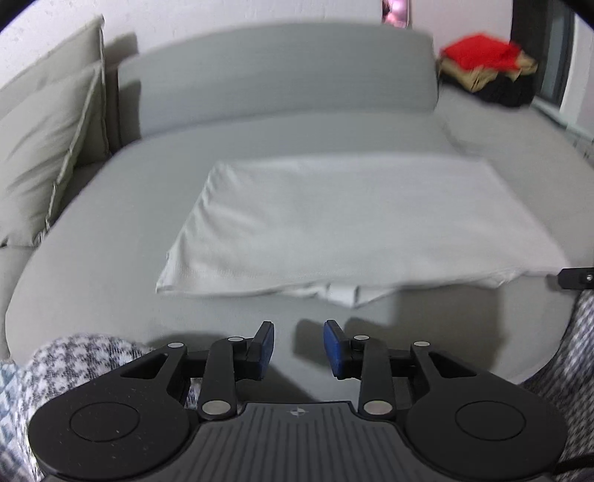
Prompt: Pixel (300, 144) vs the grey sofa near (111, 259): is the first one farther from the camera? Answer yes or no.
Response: Yes

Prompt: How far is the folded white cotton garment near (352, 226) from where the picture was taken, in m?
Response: Maybe 0.272 metres.

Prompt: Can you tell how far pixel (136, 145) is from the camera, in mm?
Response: Approximately 559 millimetres.

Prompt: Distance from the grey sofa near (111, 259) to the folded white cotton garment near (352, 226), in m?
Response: About 0.286 metres apart.

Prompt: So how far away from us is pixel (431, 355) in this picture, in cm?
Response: About 8.7 centimetres.

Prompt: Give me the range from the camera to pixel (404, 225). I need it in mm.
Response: Maybe 267 millimetres.

